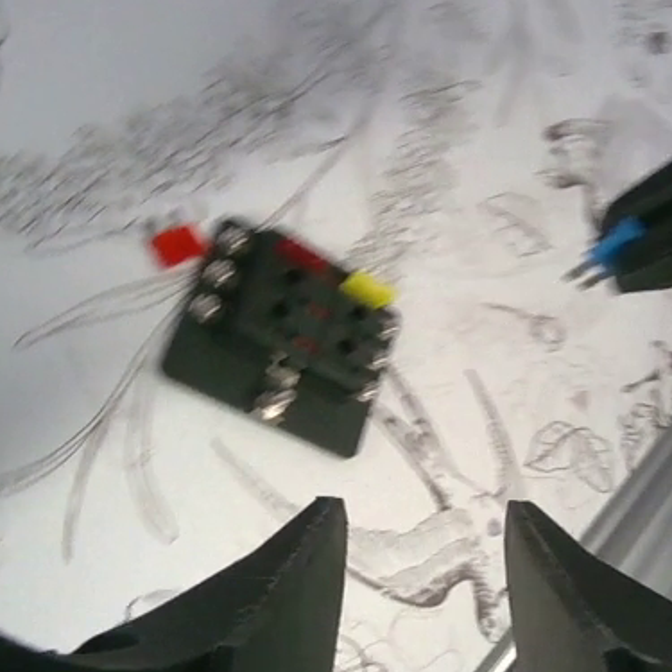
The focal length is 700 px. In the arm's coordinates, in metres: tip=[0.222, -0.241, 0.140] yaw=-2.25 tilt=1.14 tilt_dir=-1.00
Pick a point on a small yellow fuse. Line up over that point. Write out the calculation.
Small yellow fuse: at (368, 291)
Spot straight below the gripper: (203, 525)
Error right in the picture ≈ 0.051 m
Error up in the picture ≈ 0.093 m
Picture right, in the arm's axes = (cos(yaw), sin(yaw)) = (cos(-2.25), sin(-2.25)) = (-0.628, -0.778)
Picture up, in the arm's axes = (-sin(yaw), cos(yaw)) = (0.778, -0.628)
Move = error right × picture right + error up × picture up = 0.051 × (-0.628, -0.778) + 0.093 × (0.778, -0.628) = (0.040, -0.098) m
Target = tip + move = (0.222, -0.241) + (0.040, -0.098) = (0.262, -0.339) m
Length of the move = √(0.040² + (-0.098)²) = 0.106 m
Lined up already (within 0.02 m)? 0.106 ≥ 0.02, so no
